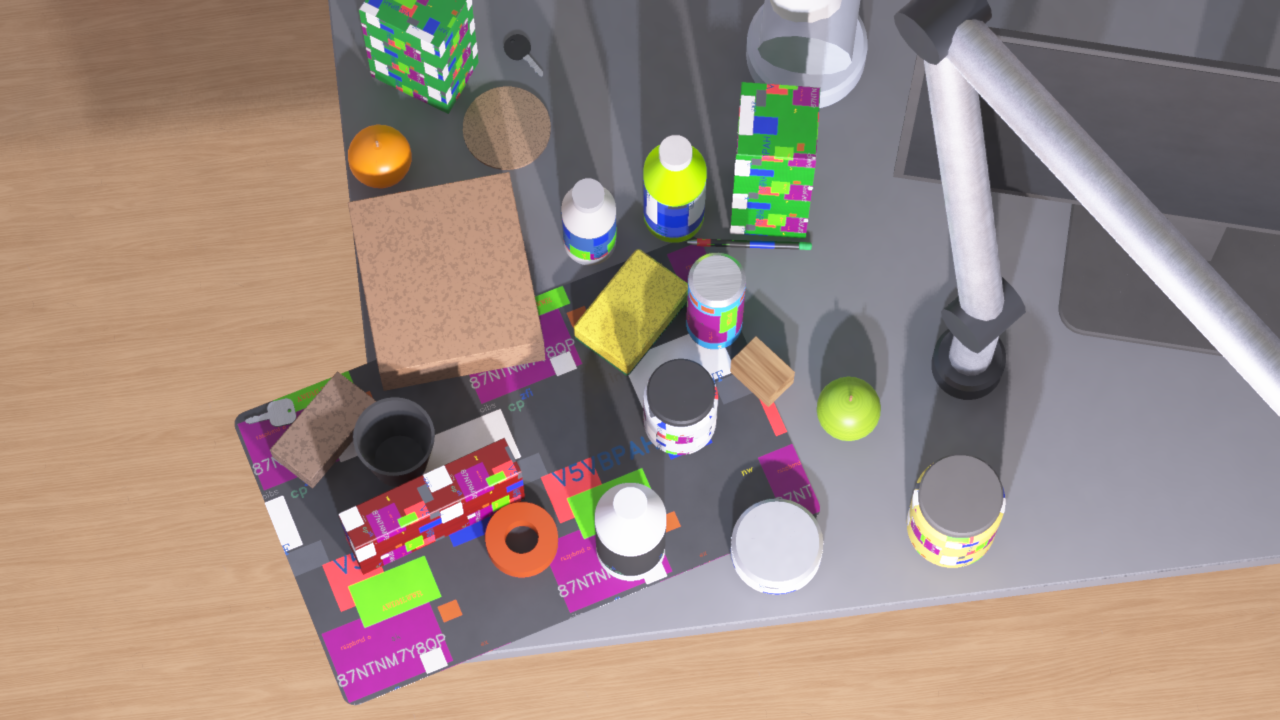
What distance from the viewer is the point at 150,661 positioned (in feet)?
13.345

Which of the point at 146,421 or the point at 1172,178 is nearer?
the point at 1172,178

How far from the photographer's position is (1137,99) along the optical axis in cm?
296.1

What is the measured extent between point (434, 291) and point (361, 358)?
0.928 meters

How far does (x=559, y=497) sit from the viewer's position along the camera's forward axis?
128.51 inches

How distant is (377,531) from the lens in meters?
3.153

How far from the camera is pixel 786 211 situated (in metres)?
3.277

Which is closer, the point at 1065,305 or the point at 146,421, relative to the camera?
the point at 1065,305

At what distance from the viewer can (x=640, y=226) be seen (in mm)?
3348

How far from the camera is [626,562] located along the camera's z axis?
317.7 centimetres

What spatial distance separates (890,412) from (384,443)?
1.570ft

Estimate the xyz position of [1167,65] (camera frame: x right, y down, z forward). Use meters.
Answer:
(0.437, -0.244, 2.886)

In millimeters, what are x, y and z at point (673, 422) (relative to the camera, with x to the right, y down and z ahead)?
(31, 57, 3184)

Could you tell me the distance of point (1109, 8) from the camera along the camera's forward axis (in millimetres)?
3418

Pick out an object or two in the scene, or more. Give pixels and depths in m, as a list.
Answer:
- box (775, 159): 3.150 m
- coaster (506, 128): 3.375 m

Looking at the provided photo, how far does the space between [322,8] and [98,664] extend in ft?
2.839

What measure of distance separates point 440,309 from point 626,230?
0.685ft

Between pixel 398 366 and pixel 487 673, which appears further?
pixel 487 673
